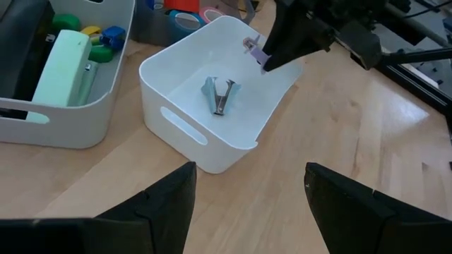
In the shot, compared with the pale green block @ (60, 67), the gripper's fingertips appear lower.
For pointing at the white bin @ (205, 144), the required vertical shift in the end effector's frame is down.
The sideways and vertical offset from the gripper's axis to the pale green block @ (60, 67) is 0.176 metres left and 0.037 metres up.
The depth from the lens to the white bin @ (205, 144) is 0.226 metres.
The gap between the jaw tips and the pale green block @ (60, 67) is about 0.224 metres.
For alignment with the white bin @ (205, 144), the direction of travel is left.
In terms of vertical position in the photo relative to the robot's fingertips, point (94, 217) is further down.
